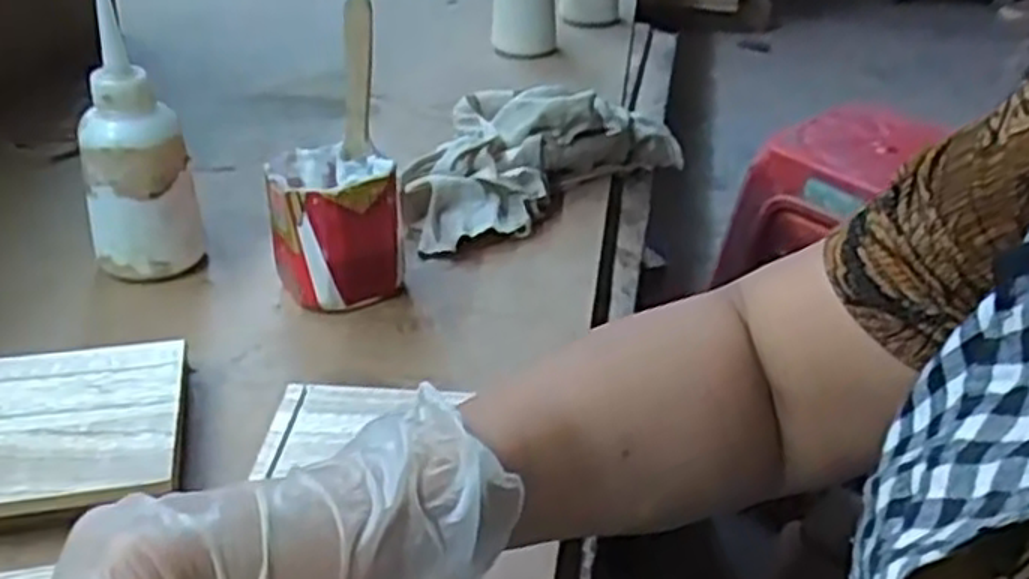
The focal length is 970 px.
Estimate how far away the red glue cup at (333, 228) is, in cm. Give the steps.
Endpoints: (333, 144), (333, 311)
Real size ≈ 9.6 cm
Apparent size = 311 - 144 = 167 px
Distance = focal length · real size / apparent size = 970 · 9.6 / 167 = 55.8 cm
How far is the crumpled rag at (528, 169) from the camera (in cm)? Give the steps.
Endpoints: (417, 251), (674, 136)
Real size ≈ 19.7 cm
Apparent size = √((674 - 417)² + (251 - 136)²) = 282 px
Distance = focal length · real size / apparent size = 970 · 19.7 / 282 = 67.8 cm
